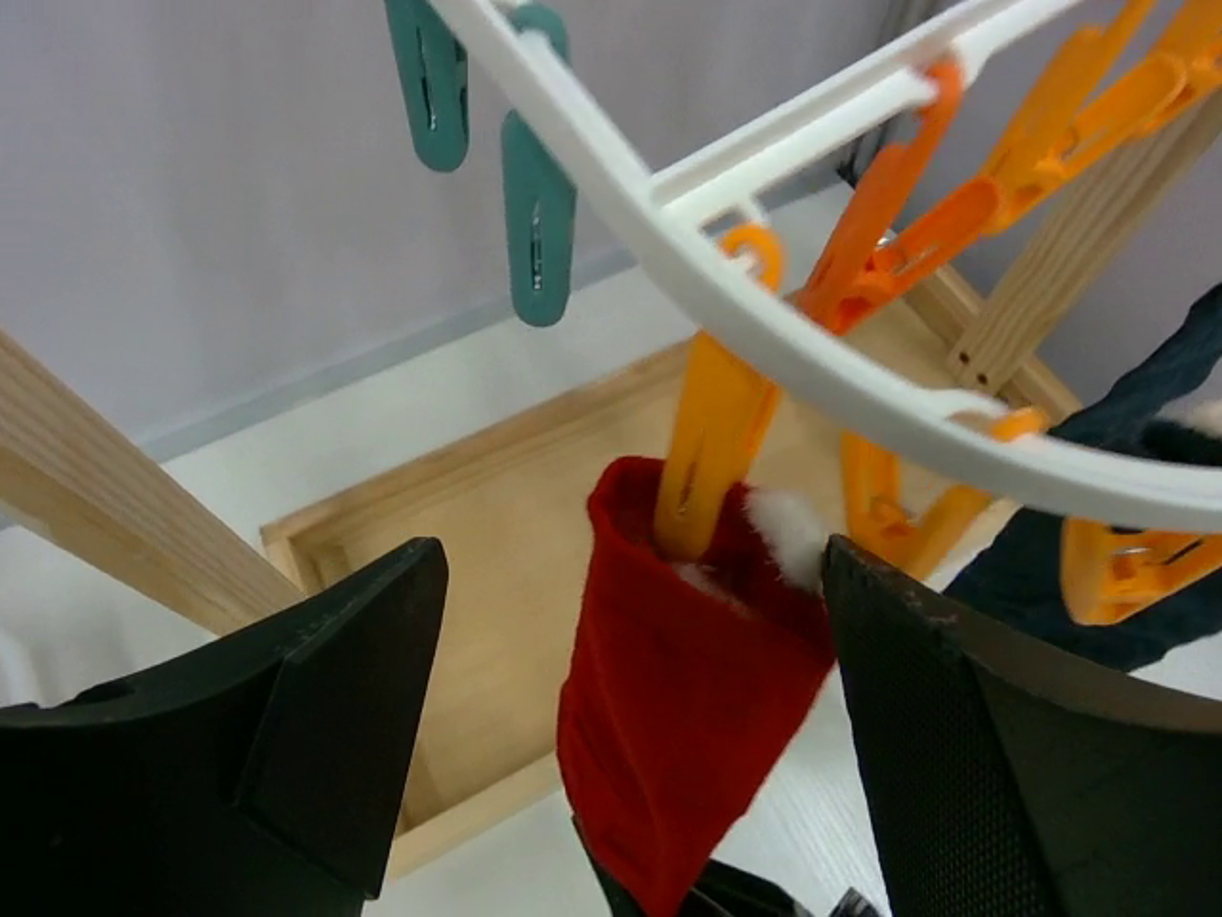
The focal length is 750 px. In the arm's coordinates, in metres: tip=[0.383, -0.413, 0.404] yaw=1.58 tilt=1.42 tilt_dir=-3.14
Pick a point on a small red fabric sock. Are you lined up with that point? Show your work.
Small red fabric sock: at (678, 707)
Where the gripper would land if it went straight down: (625, 561)
Gap right in the image ≈ 0.013 m
Gap up in the image ≈ -0.021 m
Image right, in the arm's axes = (cos(yaw), sin(yaw)) = (cos(1.58), sin(1.58)) = (-0.009, 1.000)
Image up, in the arm's axes = (-sin(yaw), cos(yaw)) = (-1.000, -0.009)
Move = gap right × image right + gap up × image up = 0.013 × (-0.009, 1.000) + (-0.021) × (-1.000, -0.009) = (0.021, 0.013) m
Target = tip + move = (0.383, -0.413) + (0.021, 0.013) = (0.404, -0.400) m
Distance to move = √(0.021² + 0.013²) = 0.025 m
Lined up (within 0.02 m)? 0.025 ≥ 0.02, so no
